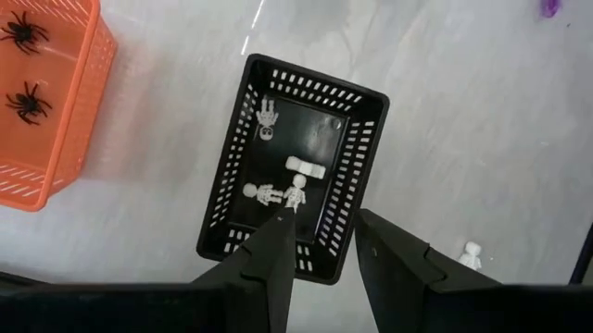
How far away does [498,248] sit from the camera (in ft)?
1.022

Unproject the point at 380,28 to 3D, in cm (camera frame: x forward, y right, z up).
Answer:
(27.8, 7.6, 13.2)

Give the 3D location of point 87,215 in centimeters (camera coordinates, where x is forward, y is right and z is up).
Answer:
(25.9, -18.5, -4.0)

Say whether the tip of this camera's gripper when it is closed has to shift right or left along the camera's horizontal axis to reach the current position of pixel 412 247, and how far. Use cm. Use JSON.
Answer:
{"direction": "right", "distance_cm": 1.8}

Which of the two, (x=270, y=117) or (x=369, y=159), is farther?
(x=270, y=117)

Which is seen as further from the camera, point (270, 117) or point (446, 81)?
point (446, 81)

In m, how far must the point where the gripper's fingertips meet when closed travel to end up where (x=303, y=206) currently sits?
0.166

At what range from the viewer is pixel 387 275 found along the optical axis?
2.99 inches

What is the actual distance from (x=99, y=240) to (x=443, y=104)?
1.124ft

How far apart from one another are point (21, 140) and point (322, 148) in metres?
0.251

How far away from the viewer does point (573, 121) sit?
31.1 cm

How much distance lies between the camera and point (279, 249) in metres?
0.073

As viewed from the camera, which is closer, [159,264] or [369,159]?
[369,159]

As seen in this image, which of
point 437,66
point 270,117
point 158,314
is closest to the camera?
point 158,314

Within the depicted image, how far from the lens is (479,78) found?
11.58 inches

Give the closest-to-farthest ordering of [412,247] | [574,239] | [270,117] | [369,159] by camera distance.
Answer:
[412,247], [369,159], [270,117], [574,239]

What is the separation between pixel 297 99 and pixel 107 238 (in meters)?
0.208

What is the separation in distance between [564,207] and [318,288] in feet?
0.911

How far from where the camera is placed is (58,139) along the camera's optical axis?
19.8 centimetres

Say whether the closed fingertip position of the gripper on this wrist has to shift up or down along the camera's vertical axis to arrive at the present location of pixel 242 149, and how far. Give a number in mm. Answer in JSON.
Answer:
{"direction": "up", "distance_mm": 36}

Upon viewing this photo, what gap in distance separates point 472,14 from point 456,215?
19.9 cm

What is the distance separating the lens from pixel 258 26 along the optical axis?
0.264 meters

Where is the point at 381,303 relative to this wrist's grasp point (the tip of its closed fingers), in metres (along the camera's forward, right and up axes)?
(-0.029, 0.012, -0.017)

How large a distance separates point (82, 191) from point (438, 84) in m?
0.340

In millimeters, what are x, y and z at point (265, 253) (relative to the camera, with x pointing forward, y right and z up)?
(71, -8, -20)

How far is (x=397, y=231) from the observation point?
3.33 inches

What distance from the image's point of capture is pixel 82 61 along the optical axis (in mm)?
197
